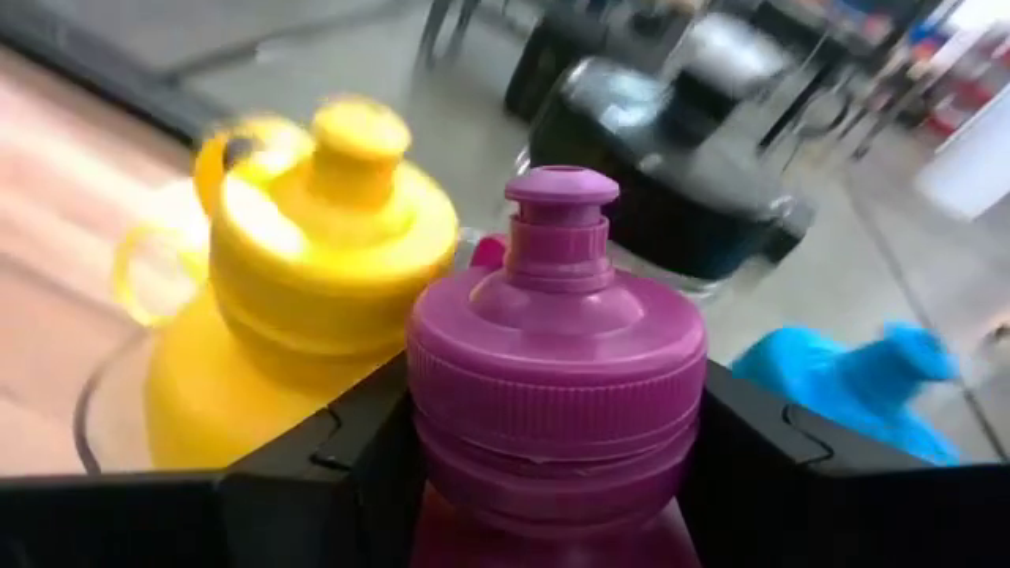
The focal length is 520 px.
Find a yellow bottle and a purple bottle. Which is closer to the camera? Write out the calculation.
Yellow bottle: pixel (300, 270), depth ≈ 9.4 cm
Purple bottle: pixel (556, 387), depth ≈ 6.3 cm
Depths: 6.3 < 9.4
Closer to the camera: purple bottle
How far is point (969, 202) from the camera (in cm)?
406.7
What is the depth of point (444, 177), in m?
2.03
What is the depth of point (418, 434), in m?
0.08
